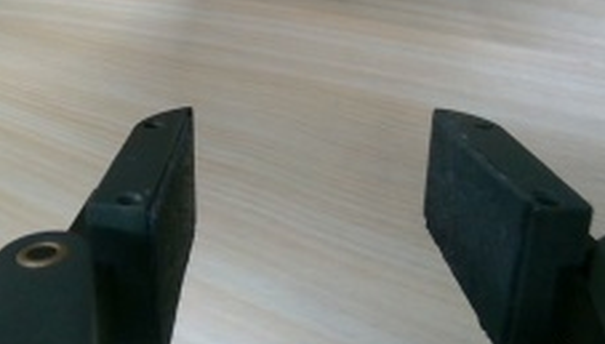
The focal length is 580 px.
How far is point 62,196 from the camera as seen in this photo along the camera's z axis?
0.834ft

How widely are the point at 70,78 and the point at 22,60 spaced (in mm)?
40

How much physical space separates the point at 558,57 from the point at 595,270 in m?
0.129

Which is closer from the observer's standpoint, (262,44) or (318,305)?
(318,305)

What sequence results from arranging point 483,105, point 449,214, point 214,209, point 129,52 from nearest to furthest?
point 449,214 → point 483,105 → point 214,209 → point 129,52

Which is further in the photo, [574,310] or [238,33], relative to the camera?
[238,33]

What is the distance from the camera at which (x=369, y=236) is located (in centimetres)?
19.6

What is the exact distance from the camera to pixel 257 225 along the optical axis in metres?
0.213

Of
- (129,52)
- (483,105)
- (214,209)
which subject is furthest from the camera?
(129,52)

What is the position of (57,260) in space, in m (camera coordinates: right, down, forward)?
(-0.029, 0.010, 0.067)

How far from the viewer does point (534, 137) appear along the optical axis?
0.181 metres

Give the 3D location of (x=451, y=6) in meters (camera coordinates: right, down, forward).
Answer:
(0.051, -0.057, 0.200)

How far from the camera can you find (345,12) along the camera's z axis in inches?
8.52

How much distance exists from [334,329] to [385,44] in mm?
99

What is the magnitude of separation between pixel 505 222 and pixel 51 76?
254 millimetres

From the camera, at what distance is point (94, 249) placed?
72 mm

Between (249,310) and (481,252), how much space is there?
0.134 metres

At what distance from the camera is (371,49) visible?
0.209 meters

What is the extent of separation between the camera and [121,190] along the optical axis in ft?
0.241

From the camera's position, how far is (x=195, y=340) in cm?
21.3

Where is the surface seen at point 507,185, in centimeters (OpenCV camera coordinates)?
(2.6, 0.2, 7.7)

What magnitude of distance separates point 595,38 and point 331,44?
0.087 m
